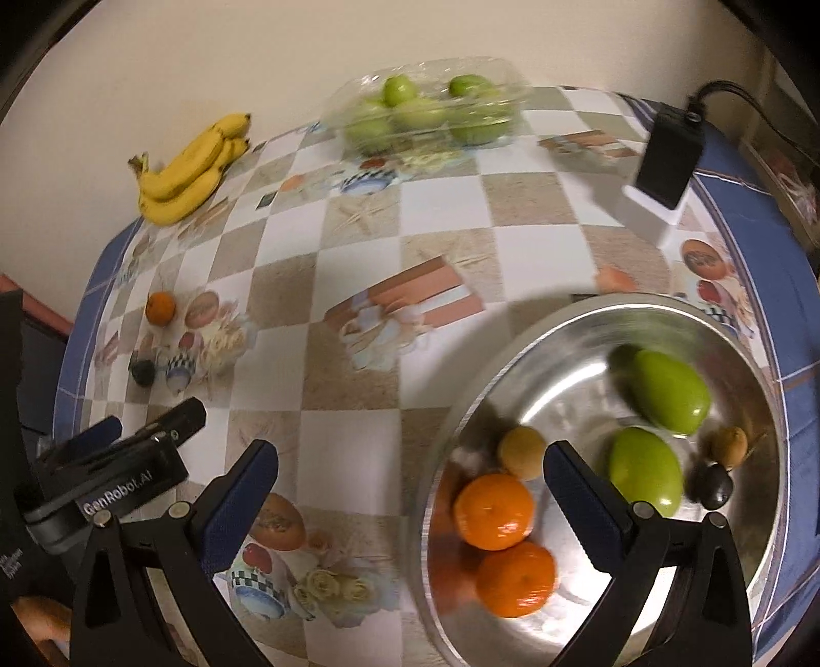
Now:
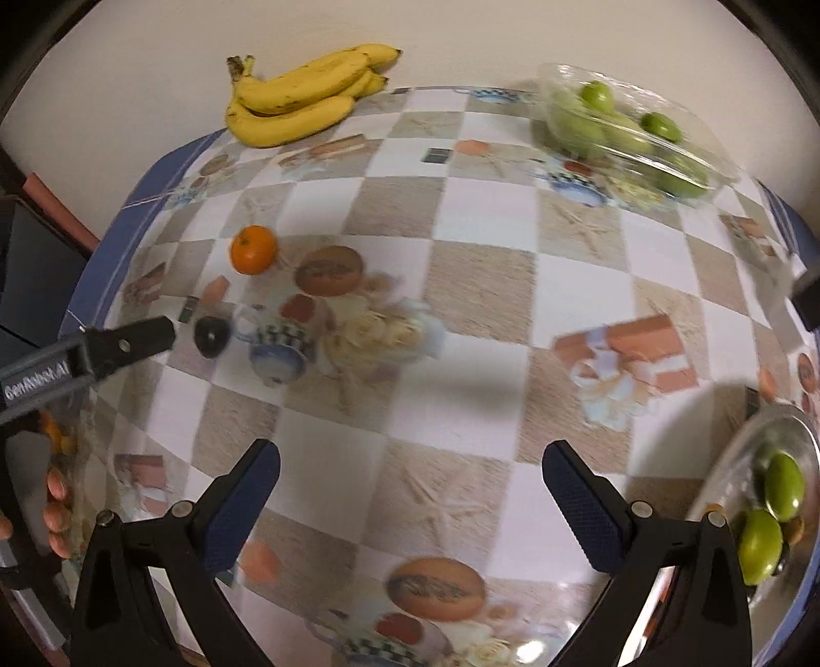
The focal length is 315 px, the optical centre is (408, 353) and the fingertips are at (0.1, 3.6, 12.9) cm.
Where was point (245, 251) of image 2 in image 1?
[153, 311]
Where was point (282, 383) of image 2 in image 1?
[181, 391]
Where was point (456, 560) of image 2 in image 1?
[277, 494]
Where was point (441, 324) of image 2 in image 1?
[256, 325]
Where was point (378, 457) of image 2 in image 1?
[227, 425]
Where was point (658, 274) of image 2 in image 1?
[435, 224]
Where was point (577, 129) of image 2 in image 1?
[361, 134]
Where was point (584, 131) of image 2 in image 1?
[367, 132]
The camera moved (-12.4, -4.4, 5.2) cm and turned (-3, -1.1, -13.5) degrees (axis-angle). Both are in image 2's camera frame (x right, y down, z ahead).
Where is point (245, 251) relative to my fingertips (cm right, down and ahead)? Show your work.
Match in image 1: (153, 311)
Lens distortion: too large to triangulate
Depth by eye ≈ 19.0 cm
Right of the camera ≈ -11.3 cm
Down from the camera ≈ -7.1 cm
From the fingertips = (right, down, depth) − fingertips = (-11.3, -7.1, 19.0) − (0.1, 3.6, 12.9) = (-11.4, -10.7, 6.1) cm
If I closed now, would that point be between the fingertips? no
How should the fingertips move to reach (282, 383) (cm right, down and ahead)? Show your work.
Match in image 1: (181, 391)
Lens distortion: too large to triangulate
Depth by eye ≈ 18.0 cm
Right of the camera ≈ -7.7 cm
Down from the camera ≈ 1.8 cm
From the fingertips = (right, down, depth) − fingertips = (-7.7, 1.8, 18.0) − (0.1, 3.6, 12.9) = (-7.8, -1.8, 5.1) cm
If I closed now, would that point be between the fingertips? no
